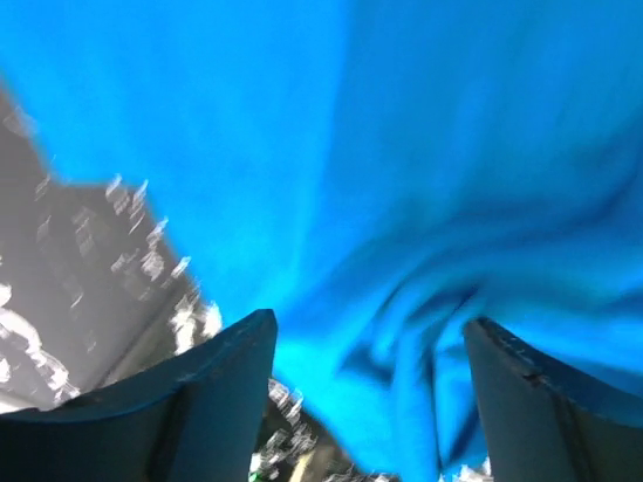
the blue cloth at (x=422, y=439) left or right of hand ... right
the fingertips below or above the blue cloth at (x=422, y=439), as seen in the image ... above
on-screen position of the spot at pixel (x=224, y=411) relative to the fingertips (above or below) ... below
